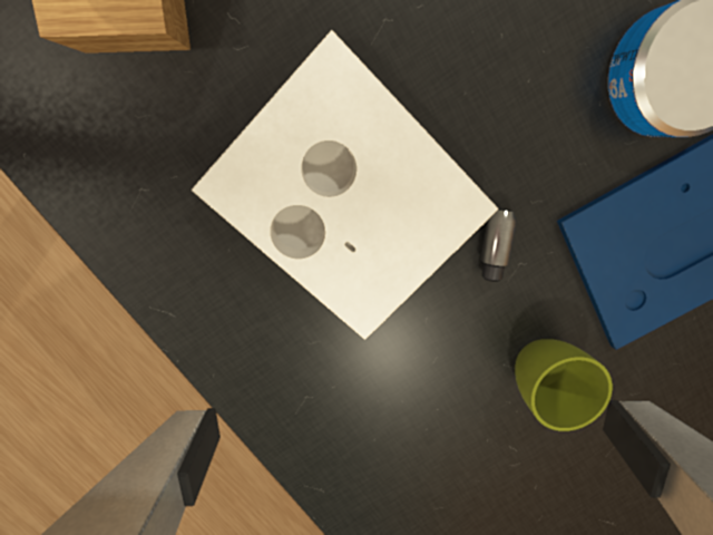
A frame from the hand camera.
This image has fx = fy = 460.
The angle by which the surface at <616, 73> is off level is 90°.
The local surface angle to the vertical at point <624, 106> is 0°.
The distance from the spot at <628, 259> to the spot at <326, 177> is 23.8 centimetres.
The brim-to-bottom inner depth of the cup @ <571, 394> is 4.5 centimetres.
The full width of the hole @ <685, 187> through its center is 0.7 centimetres.
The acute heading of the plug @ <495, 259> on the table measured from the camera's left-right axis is 85°.
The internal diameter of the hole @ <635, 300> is 1.8 centimetres.
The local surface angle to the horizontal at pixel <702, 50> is 0°.
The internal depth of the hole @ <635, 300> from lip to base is 0.3 centimetres.
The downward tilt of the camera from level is 73°.
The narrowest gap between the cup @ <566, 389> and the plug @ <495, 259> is 6.1 centimetres.
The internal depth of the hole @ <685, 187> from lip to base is 0.3 centimetres.
